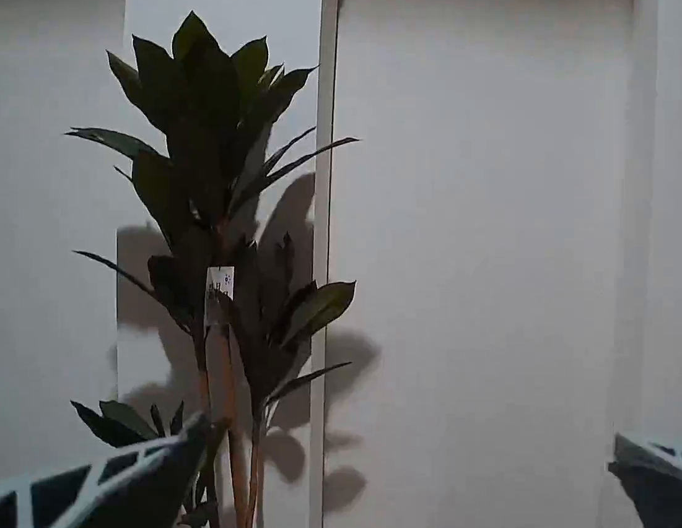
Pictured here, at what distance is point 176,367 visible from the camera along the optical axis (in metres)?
1.521

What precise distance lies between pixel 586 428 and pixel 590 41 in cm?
105.7

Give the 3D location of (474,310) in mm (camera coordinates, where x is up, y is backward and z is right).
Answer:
(-125, -1603, 352)

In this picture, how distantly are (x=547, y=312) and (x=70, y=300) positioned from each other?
4.349ft

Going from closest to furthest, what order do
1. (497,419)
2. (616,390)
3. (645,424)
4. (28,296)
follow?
(645,424)
(616,390)
(497,419)
(28,296)

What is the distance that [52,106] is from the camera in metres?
1.708

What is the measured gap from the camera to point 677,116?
1313 mm

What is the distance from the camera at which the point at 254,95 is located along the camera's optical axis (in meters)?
1.195

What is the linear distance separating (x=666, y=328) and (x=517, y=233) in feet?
1.485

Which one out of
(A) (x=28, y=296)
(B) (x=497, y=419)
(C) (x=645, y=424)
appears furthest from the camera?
(A) (x=28, y=296)

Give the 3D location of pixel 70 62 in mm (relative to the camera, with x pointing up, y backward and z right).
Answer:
(562, -1694, -764)

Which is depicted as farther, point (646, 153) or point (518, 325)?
point (518, 325)

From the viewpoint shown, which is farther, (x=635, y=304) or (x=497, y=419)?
(x=497, y=419)

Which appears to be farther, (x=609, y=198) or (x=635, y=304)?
(x=609, y=198)

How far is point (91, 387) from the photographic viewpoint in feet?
5.714

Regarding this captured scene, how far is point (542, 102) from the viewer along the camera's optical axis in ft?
5.043

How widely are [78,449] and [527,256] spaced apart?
55.04 inches

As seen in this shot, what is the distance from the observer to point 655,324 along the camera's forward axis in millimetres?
1354

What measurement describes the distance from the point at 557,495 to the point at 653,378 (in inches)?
18.65

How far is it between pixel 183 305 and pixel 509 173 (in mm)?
884

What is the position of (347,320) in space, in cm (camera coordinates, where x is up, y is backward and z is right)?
(-15.3, -165.8, 0.8)

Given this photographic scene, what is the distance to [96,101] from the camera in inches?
66.45

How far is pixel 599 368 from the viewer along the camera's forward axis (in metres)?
1.562
